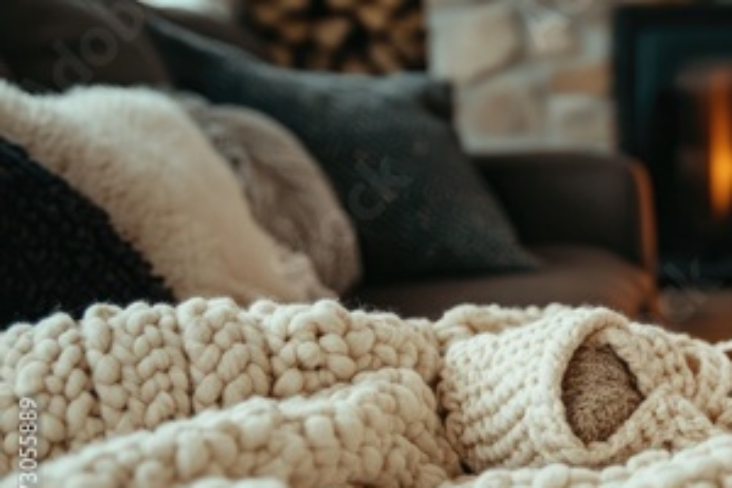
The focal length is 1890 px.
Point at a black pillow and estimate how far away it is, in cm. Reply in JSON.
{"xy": [369, 157], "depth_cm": 167.2}
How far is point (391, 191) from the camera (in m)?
1.669
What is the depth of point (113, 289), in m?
1.207
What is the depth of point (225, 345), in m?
1.023
